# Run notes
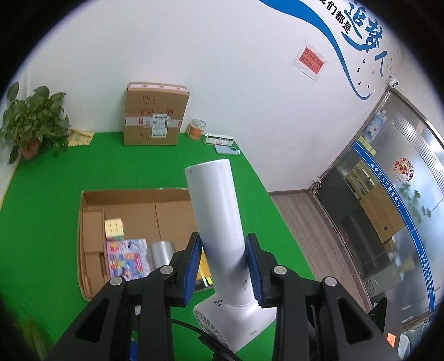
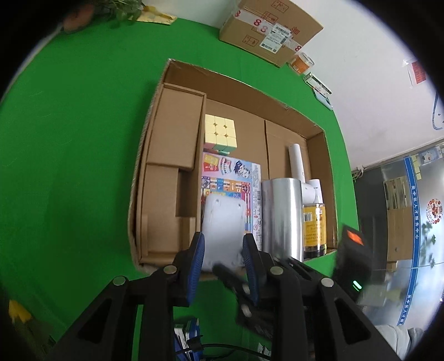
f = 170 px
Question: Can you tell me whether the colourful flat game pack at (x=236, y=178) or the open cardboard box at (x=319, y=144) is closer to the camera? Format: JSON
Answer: {"value": "colourful flat game pack"}

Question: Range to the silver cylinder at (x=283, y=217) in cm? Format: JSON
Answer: {"value_cm": 28.3}

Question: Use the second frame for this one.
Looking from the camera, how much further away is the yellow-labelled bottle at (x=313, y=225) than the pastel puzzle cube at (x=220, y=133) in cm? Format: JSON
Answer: {"value_cm": 4.0}

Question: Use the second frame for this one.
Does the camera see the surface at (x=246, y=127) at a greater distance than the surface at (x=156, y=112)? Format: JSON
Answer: {"value": true}

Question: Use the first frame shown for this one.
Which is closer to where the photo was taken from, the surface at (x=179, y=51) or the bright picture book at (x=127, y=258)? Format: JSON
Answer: {"value": "bright picture book at (x=127, y=258)"}

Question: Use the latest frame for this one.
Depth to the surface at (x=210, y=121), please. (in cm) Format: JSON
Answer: {"value_cm": 26.4}

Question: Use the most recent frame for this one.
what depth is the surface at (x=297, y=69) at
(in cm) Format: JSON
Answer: {"value_cm": 60.2}

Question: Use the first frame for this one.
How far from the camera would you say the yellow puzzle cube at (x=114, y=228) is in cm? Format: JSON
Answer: {"value_cm": 42.3}

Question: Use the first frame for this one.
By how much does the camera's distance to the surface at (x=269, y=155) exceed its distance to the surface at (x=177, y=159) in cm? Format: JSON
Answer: {"value_cm": 61.2}

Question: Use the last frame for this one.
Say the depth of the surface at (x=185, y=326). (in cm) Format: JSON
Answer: {"value_cm": 22.9}

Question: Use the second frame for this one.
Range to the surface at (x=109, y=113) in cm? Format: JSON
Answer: {"value_cm": 25.1}

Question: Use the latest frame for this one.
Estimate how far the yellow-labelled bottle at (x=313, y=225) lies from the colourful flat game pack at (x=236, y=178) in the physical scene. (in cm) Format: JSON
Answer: {"value_cm": 18.7}

